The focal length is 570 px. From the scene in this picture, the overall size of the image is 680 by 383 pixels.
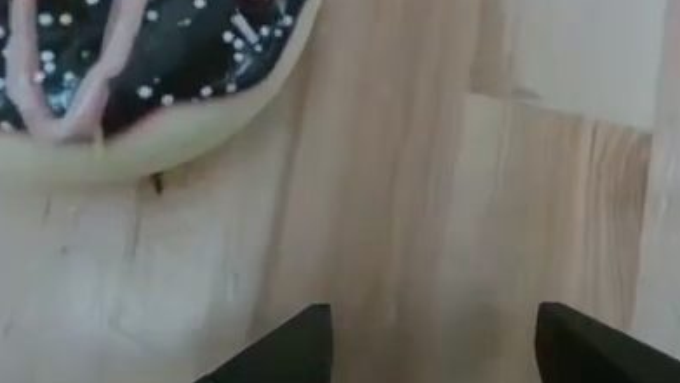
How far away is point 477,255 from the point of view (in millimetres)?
115

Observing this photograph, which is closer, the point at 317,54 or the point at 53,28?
the point at 53,28

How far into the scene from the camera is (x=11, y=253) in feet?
0.362

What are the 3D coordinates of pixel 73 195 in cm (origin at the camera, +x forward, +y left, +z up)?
(11.3, 5.1, -0.1)

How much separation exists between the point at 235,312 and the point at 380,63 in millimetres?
59

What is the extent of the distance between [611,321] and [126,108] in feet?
0.335

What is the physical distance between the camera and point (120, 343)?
0.109m

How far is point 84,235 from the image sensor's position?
0.366ft

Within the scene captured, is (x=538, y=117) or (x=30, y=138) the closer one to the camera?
(x=30, y=138)

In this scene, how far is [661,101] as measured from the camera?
12.4 cm

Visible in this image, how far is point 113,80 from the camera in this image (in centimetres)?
8.6

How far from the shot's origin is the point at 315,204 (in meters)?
0.115

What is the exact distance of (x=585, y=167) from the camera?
12.0 cm

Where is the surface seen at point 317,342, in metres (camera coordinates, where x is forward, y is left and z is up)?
(0.089, 0.003, -0.024)

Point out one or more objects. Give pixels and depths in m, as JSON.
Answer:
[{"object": "chocolate doughnut", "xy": [73, 33], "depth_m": 0.087}]

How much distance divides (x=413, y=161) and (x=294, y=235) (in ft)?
0.095
